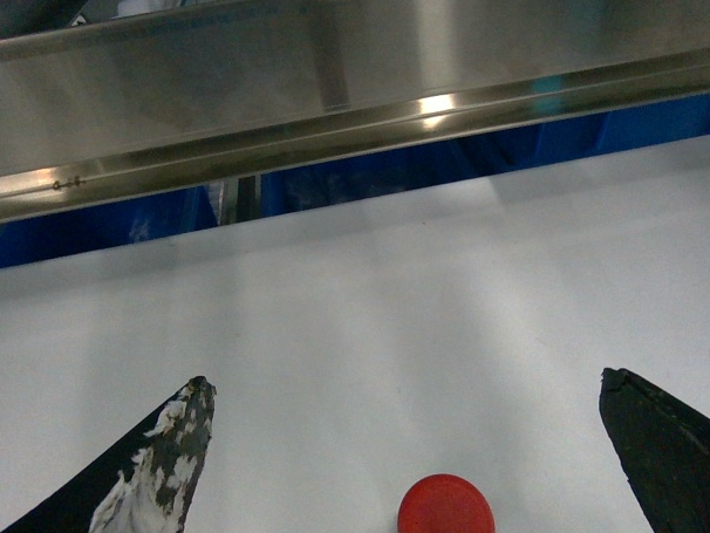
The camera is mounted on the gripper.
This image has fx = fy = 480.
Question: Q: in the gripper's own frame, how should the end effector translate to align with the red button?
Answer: In its own frame, the gripper should go toward the red button by 2 cm to the right and 10 cm down.

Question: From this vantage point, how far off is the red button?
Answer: The range from the camera to the red button is 18 cm.

